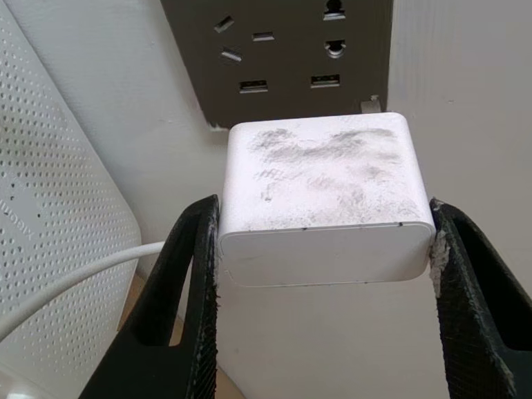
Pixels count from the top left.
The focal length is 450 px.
1. Is the small white rounded cube-shaped adapter under 30 mm wide? True or false?
False
2. To place the small white rounded cube-shaped adapter at the dark grey wall socket, would a person move it down or up in the picture?
Up
